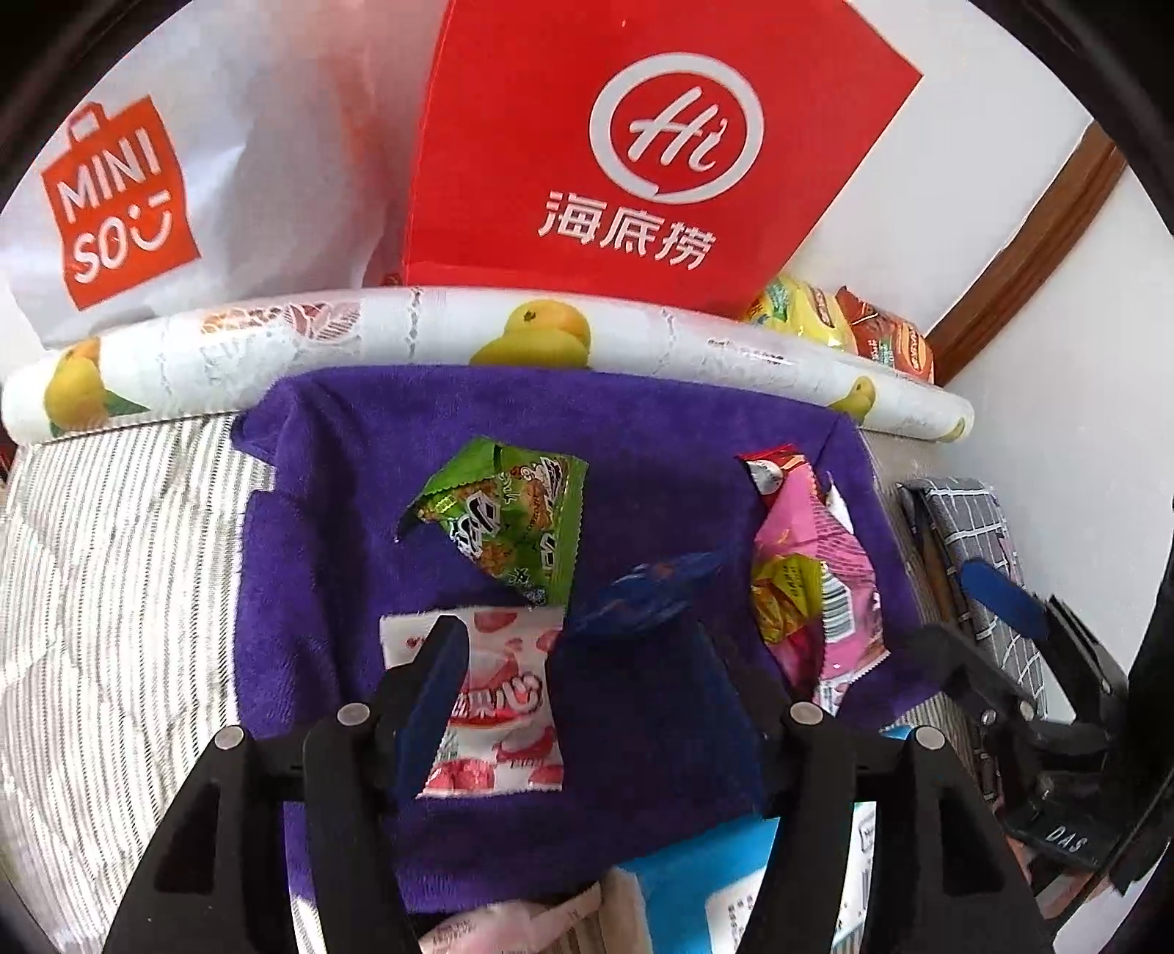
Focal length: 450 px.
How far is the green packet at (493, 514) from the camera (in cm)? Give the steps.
True size ≈ 4.8 cm
Endpoints: (482, 571), (508, 445)
Size in pixels = sqrt((508 - 482)^2 + (571 - 445)^2) = 129 px
Depth = focal length * true size / size in pixels = 450 * 4.8 / 129 = 16.7 cm
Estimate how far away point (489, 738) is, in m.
0.14
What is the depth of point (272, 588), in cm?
12.4
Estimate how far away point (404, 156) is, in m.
0.18
